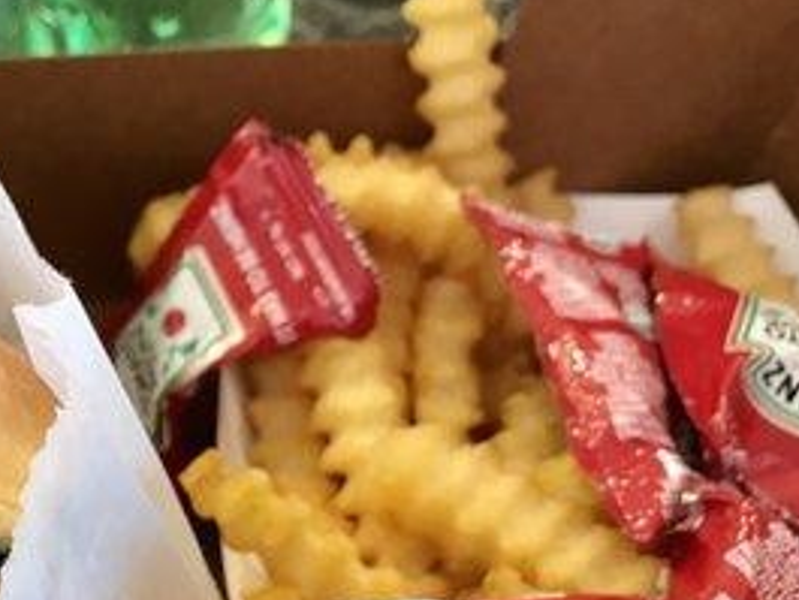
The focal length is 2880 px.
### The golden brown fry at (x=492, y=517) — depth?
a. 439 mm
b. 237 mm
a.

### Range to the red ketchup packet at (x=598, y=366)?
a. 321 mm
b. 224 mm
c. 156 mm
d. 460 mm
d.

